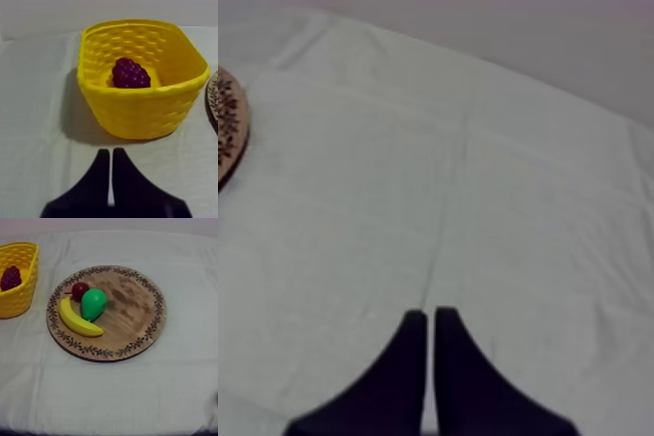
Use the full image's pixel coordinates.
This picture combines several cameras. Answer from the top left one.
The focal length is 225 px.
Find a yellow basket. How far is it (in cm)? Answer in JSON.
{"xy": [142, 113], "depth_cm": 29.3}
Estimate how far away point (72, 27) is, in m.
0.659
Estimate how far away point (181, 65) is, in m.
0.387
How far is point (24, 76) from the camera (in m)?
0.505
